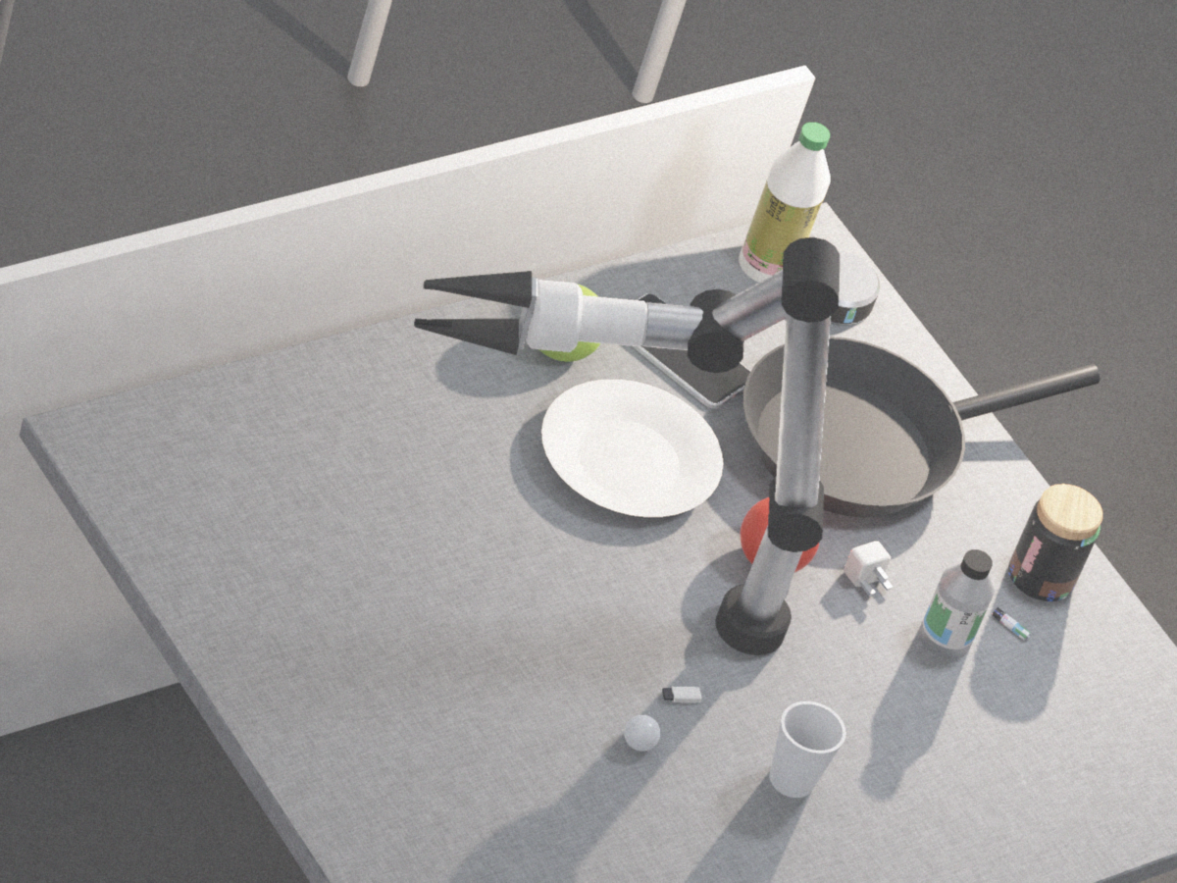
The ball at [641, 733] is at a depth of 5.16 meters.
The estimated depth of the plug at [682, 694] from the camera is 5.23 meters.
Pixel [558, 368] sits 5.52 meters from the camera.
